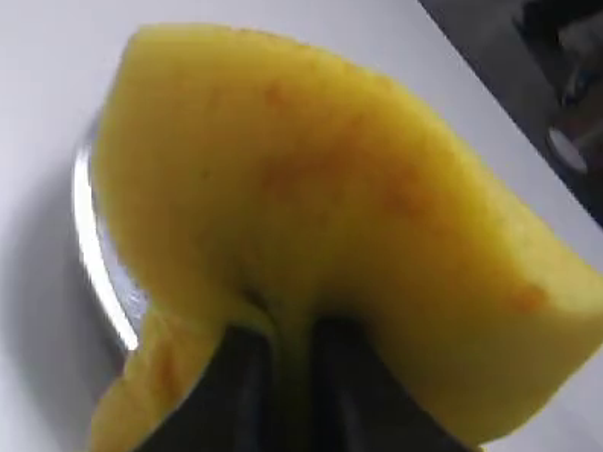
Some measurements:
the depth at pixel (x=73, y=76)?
399 mm
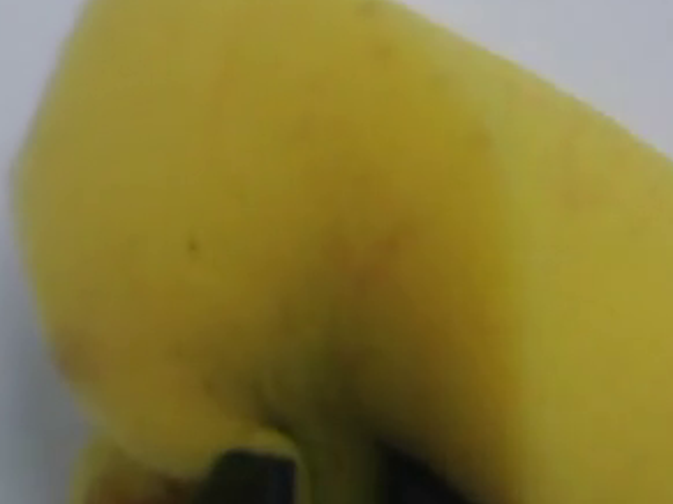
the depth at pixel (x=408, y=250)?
115 mm
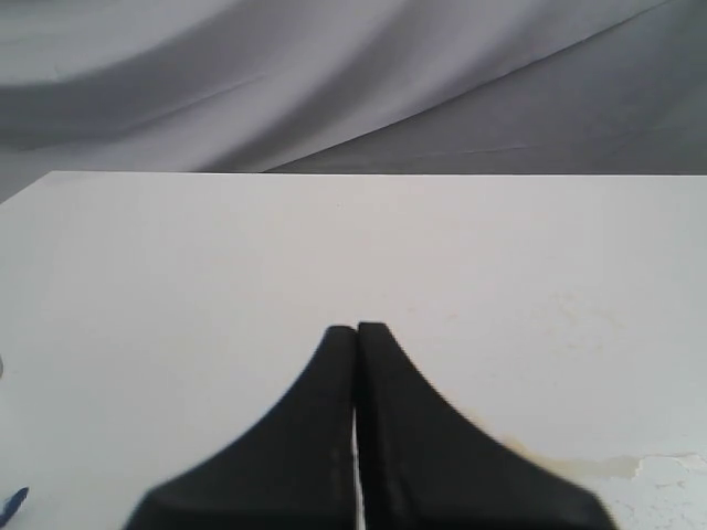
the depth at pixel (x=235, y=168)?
1199 mm
